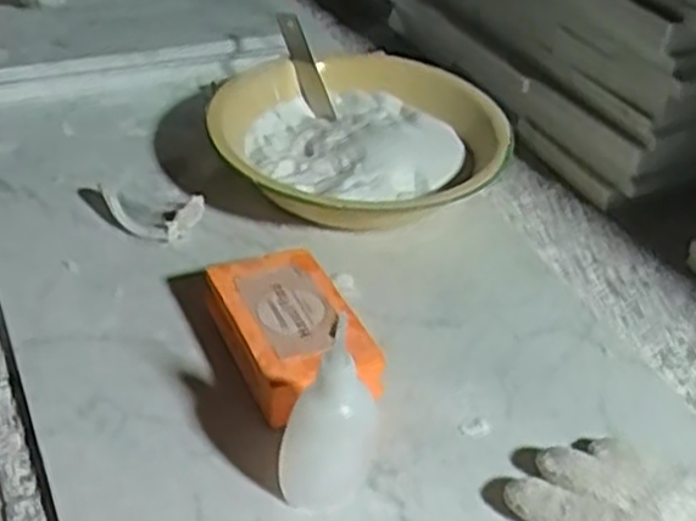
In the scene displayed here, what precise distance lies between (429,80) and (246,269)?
0.223 metres

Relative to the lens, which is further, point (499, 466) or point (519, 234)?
point (519, 234)

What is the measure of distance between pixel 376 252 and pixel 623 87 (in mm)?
186

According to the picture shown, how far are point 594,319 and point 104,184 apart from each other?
12.01 inches

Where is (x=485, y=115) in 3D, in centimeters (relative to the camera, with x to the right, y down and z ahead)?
(9.1, -9.7, 58.9)

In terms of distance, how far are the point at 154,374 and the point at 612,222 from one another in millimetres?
324

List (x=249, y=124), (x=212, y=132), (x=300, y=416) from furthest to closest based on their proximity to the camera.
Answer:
(x=249, y=124)
(x=212, y=132)
(x=300, y=416)

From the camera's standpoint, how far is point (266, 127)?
1.952ft

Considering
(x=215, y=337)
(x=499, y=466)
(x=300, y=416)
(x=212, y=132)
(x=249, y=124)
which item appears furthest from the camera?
(x=249, y=124)

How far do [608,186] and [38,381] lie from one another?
369 millimetres

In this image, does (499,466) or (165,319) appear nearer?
(499,466)

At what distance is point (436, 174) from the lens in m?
0.549

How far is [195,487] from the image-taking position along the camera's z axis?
39.3 centimetres

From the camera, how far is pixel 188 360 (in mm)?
450

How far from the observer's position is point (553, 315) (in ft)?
1.626

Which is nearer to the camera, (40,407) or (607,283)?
(40,407)

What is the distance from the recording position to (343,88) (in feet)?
2.028

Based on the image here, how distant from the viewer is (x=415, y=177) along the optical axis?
0.545 meters

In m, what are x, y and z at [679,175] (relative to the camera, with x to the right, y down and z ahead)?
(0.213, -0.054, 0.570)

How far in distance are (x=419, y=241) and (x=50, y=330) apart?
22.4 centimetres

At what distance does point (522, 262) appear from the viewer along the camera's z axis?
543 mm

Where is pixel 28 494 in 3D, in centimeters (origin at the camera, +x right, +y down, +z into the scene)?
(-14.3, 10.5, 39.7)

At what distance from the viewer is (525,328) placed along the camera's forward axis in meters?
0.491
